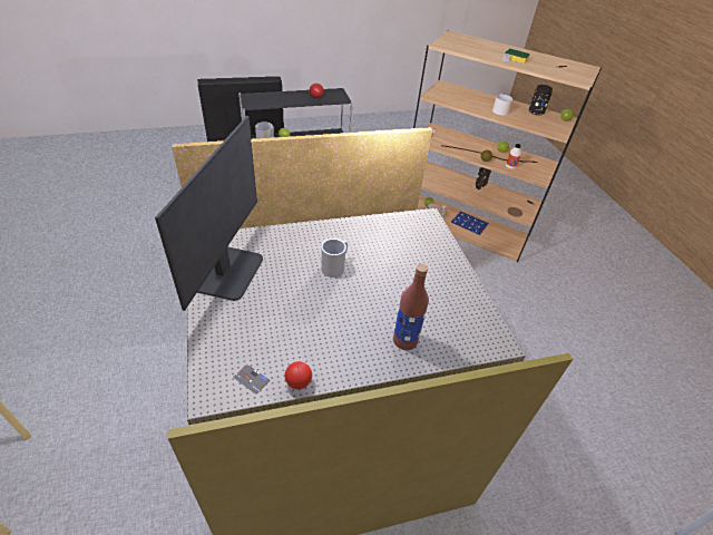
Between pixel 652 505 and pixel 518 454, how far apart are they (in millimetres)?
552

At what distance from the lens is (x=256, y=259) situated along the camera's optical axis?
1575 mm

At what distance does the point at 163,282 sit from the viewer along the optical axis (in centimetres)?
263.8

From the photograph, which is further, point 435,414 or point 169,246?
point 435,414

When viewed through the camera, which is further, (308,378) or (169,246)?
(308,378)

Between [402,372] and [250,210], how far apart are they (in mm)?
752

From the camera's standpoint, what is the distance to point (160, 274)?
8.790ft

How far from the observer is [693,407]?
2287 millimetres

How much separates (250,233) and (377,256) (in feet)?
1.528

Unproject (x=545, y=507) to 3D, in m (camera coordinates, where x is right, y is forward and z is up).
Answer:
(0.770, 1.902, -0.979)

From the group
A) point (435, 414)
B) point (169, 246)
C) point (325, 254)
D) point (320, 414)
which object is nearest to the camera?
point (320, 414)

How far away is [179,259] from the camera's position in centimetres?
118.8

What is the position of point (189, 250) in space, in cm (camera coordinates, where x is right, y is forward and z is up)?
(-43.9, 123.1, 4.6)

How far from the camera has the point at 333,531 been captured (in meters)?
1.677

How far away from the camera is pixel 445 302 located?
150.5 centimetres

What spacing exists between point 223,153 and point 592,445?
1.994 m

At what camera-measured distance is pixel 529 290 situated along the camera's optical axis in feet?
9.155

